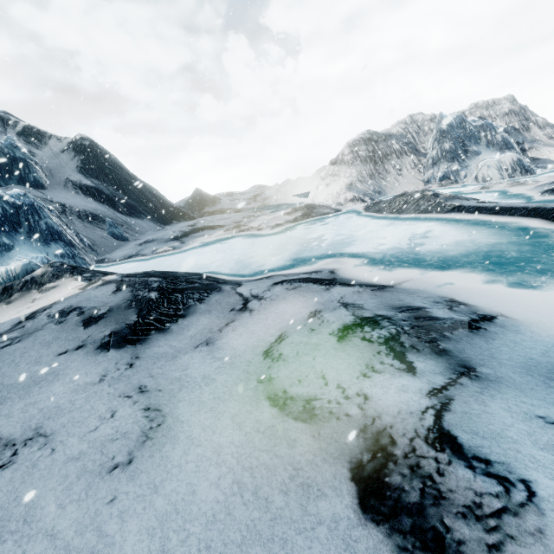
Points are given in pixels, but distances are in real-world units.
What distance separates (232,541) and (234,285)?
5.88 meters

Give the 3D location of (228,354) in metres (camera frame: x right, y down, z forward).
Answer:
(-0.78, 1.23, 4.41)

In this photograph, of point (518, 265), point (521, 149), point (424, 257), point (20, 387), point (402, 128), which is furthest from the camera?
point (402, 128)

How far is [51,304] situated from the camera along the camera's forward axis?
7.99 m

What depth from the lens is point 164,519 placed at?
2299mm

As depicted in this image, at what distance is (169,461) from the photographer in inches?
110

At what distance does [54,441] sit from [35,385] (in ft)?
5.79

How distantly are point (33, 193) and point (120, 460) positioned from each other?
2621 cm

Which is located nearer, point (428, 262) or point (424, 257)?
point (428, 262)

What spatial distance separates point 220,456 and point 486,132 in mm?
28248

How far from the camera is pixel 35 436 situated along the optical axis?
3.35 m

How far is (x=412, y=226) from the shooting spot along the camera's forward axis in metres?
11.6

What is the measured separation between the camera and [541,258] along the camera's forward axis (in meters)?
6.38

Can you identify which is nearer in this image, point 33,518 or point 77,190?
point 33,518

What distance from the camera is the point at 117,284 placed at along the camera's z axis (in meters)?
7.67

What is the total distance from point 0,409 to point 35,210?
1774cm

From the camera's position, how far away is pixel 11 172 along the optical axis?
21672mm

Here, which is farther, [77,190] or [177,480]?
[77,190]

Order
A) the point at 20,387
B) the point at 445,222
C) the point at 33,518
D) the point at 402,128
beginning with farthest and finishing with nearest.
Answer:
the point at 402,128
the point at 445,222
the point at 20,387
the point at 33,518

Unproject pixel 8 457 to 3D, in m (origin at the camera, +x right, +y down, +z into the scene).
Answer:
(-3.01, 2.02, 3.10)

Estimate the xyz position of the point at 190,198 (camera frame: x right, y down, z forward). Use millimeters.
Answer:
(-13966, -12576, 44469)

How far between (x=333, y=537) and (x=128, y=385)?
3383 mm

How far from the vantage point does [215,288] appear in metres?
7.26
